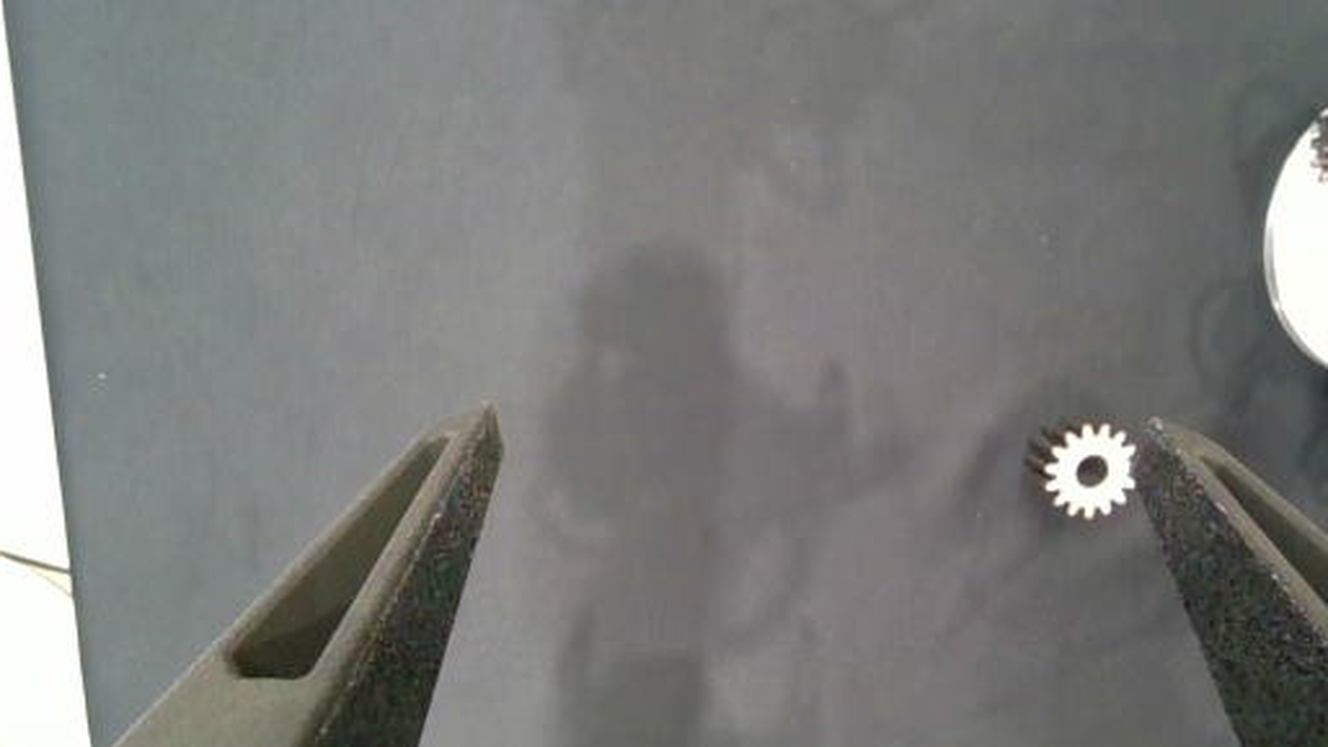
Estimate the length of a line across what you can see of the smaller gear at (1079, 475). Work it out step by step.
Actual span ≈ 3.9 cm
Endpoints: (1077, 515), (1082, 427)
Span in pixels = √((1082 - 1077)² + (515 - 427)²) = 88 px
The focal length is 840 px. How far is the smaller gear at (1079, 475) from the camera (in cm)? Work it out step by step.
Depth = focal length × actual span / span in pixels = 840 × 3.9 / 88 = 37.2 cm
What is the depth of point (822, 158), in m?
0.35
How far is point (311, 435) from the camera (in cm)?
36.1
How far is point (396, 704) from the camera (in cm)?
8.7
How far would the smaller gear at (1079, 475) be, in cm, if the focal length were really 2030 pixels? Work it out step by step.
Depth = focal length × actual span / span in pixels = 2030 × 3.9 / 88 = 90.0 cm
